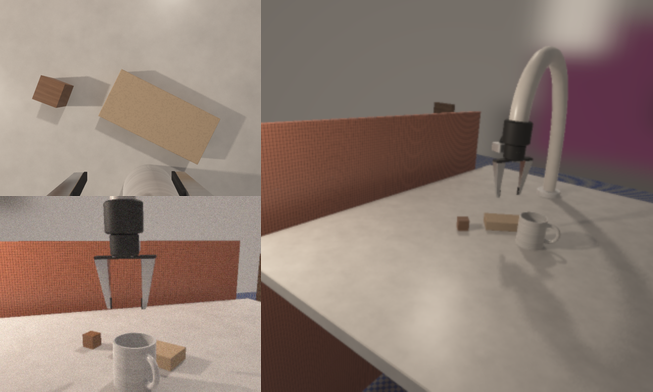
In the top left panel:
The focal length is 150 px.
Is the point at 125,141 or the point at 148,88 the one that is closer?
the point at 148,88

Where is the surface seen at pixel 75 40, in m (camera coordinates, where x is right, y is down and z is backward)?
(-0.078, -0.081, -0.216)

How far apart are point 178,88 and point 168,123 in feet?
0.188

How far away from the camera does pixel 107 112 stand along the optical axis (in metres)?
0.192

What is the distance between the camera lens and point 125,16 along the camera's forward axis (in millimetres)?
217

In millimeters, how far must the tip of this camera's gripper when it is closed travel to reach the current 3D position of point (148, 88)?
110

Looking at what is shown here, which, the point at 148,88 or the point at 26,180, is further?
the point at 26,180

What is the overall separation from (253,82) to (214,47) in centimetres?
7.7

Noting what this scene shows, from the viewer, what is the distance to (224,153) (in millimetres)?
223

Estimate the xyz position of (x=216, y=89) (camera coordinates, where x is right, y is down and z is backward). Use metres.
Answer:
(0.126, -0.012, -0.222)

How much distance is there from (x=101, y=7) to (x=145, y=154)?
0.220 m

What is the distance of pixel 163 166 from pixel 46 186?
0.560 ft

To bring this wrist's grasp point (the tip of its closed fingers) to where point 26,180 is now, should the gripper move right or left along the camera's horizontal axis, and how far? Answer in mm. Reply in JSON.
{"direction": "left", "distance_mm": 148}

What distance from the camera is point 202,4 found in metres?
0.219

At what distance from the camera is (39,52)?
0.215 meters

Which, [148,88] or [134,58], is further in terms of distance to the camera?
[134,58]

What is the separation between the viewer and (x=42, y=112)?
0.216 metres

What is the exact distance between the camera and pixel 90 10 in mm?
216

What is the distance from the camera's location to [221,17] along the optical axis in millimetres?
220

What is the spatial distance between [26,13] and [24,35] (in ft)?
0.099

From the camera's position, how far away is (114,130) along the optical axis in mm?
219

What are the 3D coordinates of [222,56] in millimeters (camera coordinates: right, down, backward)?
(134, -61, -221)

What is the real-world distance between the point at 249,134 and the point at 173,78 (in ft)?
0.460

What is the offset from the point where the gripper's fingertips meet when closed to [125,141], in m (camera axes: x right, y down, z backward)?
(-0.007, 0.007, -0.111)
